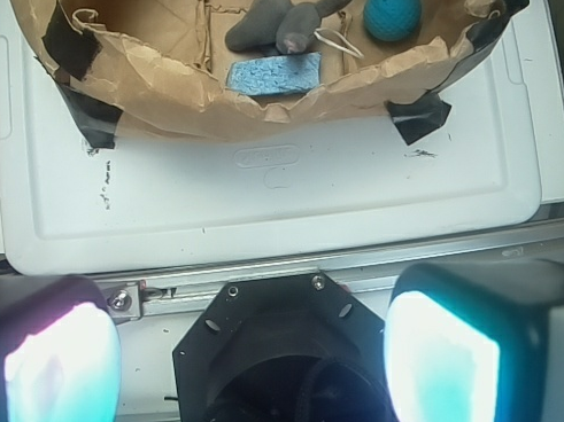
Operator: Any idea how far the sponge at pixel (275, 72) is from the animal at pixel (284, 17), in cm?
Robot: 3.8 cm.
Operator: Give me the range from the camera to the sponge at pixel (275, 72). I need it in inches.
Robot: 10.6 in.
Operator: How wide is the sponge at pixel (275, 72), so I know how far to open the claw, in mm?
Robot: 29 mm.
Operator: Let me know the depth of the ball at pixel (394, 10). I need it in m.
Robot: 0.258 m.
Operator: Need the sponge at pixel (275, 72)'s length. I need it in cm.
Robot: 6.7 cm.
